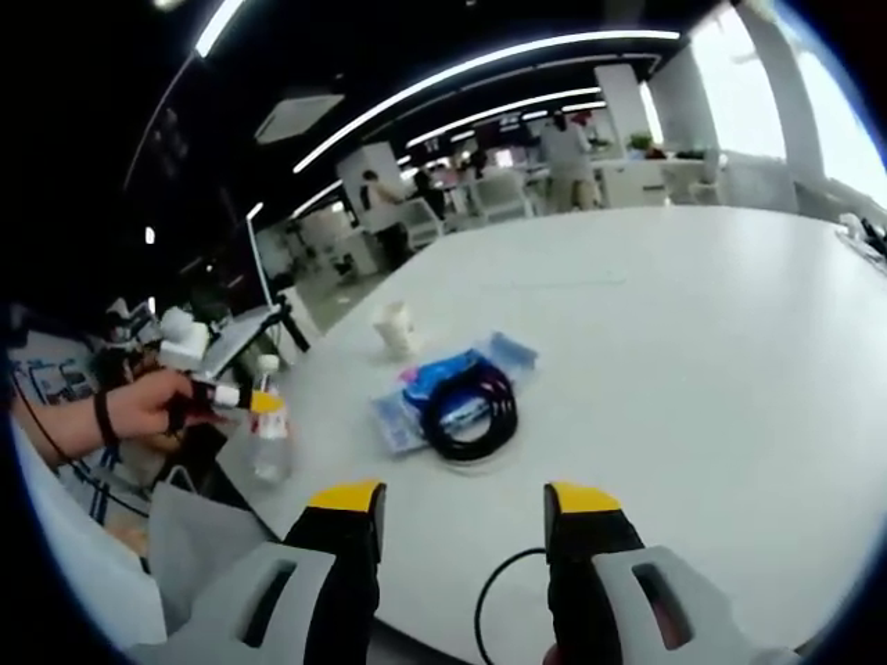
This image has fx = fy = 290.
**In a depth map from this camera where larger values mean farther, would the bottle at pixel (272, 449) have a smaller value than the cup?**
Yes

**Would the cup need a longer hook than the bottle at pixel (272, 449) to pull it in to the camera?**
Yes

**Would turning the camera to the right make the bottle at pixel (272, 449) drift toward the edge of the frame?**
Yes

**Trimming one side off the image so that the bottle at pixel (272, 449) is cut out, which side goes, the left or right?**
Left

